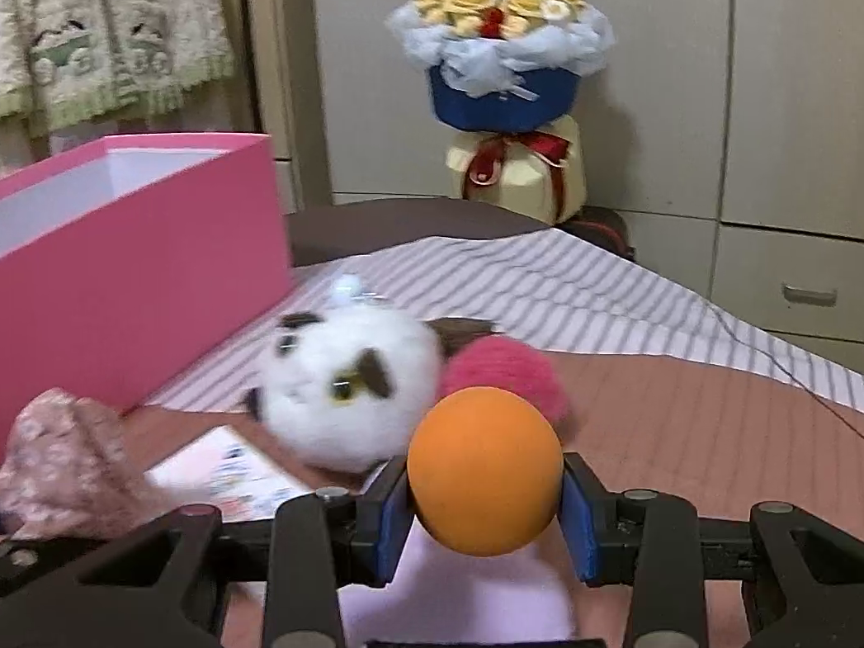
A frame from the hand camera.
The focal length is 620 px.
Given the orange ball, is the pink box located at <92, 271> left or right of it in the image? Format: JSON
=> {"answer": "left"}
To get to the orange ball, does the pink box located at <92, 271> need to travel up or down in the frame? Format: JSON
=> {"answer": "down"}
Is the orange ball under 2 centimeters across? Format: JSON
=> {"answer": false}
Does moving the pink box located at <92, 271> to where the orange ball is mean moving it farther from the camera or closer to the camera? Format: JSON
=> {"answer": "closer"}
